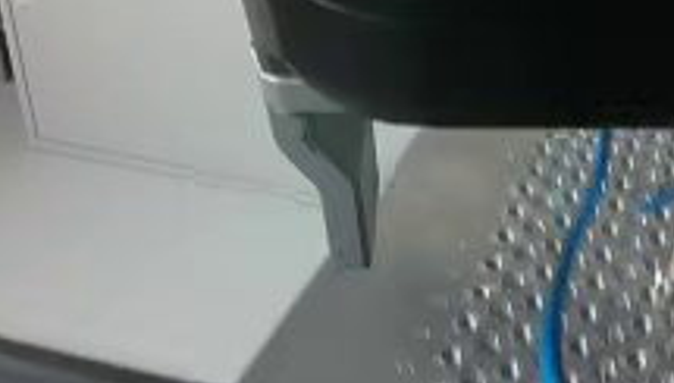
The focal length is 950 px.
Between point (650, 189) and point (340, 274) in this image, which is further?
point (650, 189)

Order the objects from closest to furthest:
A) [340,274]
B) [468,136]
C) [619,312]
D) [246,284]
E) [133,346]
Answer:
1. [619,312]
2. [340,274]
3. [468,136]
4. [133,346]
5. [246,284]

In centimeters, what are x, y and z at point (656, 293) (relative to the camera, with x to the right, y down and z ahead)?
(12.0, 3.9, 34.8)

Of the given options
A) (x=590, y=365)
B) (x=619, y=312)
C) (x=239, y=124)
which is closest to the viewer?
(x=590, y=365)

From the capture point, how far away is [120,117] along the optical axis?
5.714 ft

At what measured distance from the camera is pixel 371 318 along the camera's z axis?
33.9cm

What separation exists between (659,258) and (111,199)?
1.44 m

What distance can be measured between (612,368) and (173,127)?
1458 millimetres

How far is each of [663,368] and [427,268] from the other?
0.318ft

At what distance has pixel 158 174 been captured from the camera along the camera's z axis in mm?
1775

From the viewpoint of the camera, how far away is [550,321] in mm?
331

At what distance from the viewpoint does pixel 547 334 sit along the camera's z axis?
32.5 centimetres

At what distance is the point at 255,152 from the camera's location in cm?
168.1

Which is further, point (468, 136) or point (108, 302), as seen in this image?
point (108, 302)

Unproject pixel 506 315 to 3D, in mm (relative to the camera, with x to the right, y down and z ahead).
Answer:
(61, 45, 339)

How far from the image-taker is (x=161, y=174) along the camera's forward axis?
177.5cm

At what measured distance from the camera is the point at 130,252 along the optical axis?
1.58 m

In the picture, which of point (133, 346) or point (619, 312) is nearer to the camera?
point (619, 312)

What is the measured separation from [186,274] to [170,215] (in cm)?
16.9

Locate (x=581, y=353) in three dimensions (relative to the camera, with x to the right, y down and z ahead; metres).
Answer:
(0.085, 0.056, 0.323)

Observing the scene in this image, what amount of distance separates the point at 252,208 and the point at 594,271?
1.34m

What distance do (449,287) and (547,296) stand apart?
3.6cm

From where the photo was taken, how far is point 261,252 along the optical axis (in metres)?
1.57
